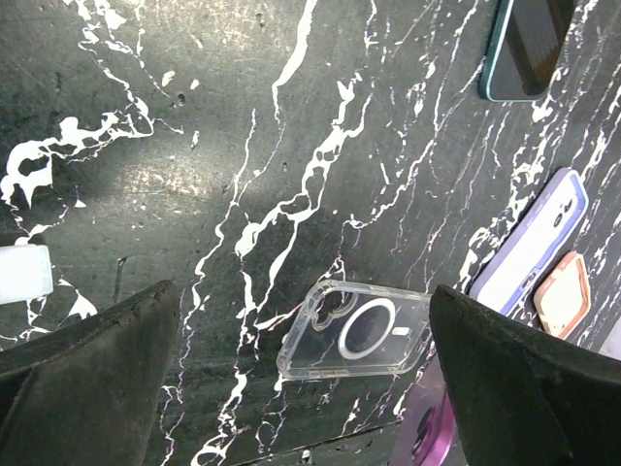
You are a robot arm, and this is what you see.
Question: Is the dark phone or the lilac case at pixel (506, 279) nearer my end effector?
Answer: The dark phone

